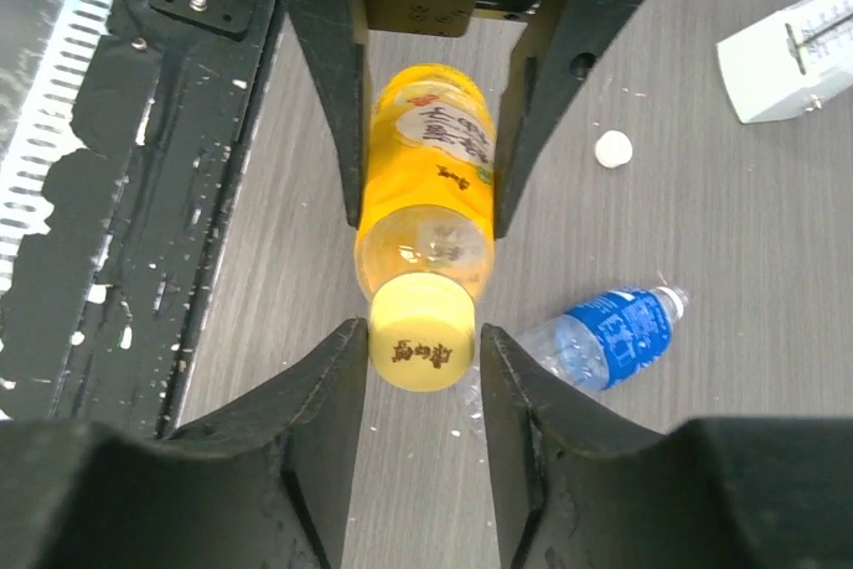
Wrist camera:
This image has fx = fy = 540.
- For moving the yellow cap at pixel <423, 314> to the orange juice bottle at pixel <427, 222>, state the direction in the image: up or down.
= up
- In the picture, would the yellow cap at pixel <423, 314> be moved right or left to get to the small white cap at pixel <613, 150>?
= right
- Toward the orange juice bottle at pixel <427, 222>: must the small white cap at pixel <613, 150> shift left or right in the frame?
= left
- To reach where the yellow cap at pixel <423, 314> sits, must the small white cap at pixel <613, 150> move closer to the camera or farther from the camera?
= closer
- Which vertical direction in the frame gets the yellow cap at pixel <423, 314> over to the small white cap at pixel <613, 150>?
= up
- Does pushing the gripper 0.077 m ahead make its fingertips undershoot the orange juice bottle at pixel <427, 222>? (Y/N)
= N
